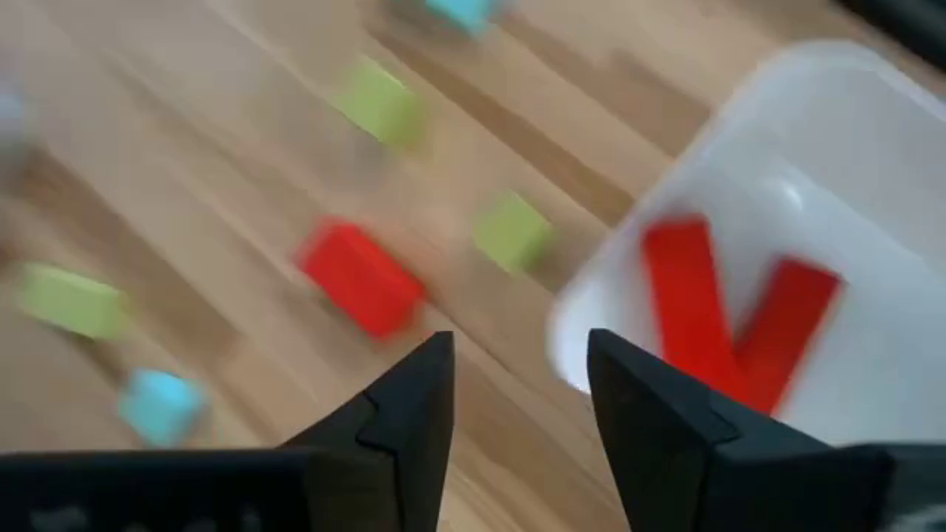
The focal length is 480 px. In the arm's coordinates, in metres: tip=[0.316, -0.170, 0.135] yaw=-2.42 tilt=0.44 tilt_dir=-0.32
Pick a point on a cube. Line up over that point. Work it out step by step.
Cube: pixel (513, 229)
Where the gripper would land: (568, 306)
Error right in the image ≈ -0.023 m
Error up in the image ≈ 0.038 m
Image right, in the arm's axes = (cos(yaw), sin(yaw)) = (cos(-2.42), sin(-2.42)) = (-0.751, -0.661)
Image up, in the arm's axes = (-sin(yaw), cos(yaw)) = (0.661, -0.751)
Move = error right × image right + error up × image up = -0.023 × (-0.751, -0.661) + 0.038 × (0.661, -0.751) = (0.042, -0.013) m
Goal = tip + move = (0.316, -0.170) + (0.042, -0.013) = (0.358, -0.183) m
Length of the move = √(0.042² + (-0.013)²) = 0.044 m
Already lined up (within 0.02 m)? 0.044 ≥ 0.02, so no
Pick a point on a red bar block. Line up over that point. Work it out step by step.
Red bar block: pixel (795, 300)
Where the gripper would land: (568, 306)
Error right in the image ≈ 0.103 m
Error up in the image ≈ 0.005 m
Image right, in the arm's axes = (cos(yaw), sin(yaw)) = (cos(-2.42), sin(-2.42)) = (-0.751, -0.661)
Image up, in the arm's axes = (-sin(yaw), cos(yaw)) = (0.661, -0.751)
Move = error right × image right + error up × image up = 0.103 × (-0.751, -0.661) + 0.005 × (0.661, -0.751) = (-0.074, -0.072) m
Goal = tip + move = (0.316, -0.170) + (-0.074, -0.072) = (0.242, -0.242) m
Length of the move = √((-0.074)² + (-0.072)²) = 0.103 m
Already lined up (within 0.02 m)? 0.103 ≥ 0.02, so no
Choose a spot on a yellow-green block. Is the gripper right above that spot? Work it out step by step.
Yellow-green block: pixel (67, 300)
Where the gripper would land: (568, 306)
Error right in the image ≈ -0.302 m
Error up in the image ≈ -0.001 m
Image right, in the arm's axes = (cos(yaw), sin(yaw)) = (cos(-2.42), sin(-2.42)) = (-0.751, -0.661)
Image up, in the arm's axes = (-sin(yaw), cos(yaw)) = (0.661, -0.751)
Move = error right × image right + error up × image up = -0.302 × (-0.751, -0.661) + (-0.001) × (0.661, -0.751) = (0.226, 0.200) m
Goal = tip + move = (0.316, -0.170) + (0.226, 0.200) = (0.542, 0.030) m
Length of the move = √(0.226² + 0.200²) = 0.302 m
Lined up (within 0.02 m)? 0.302 ≥ 0.02, so no
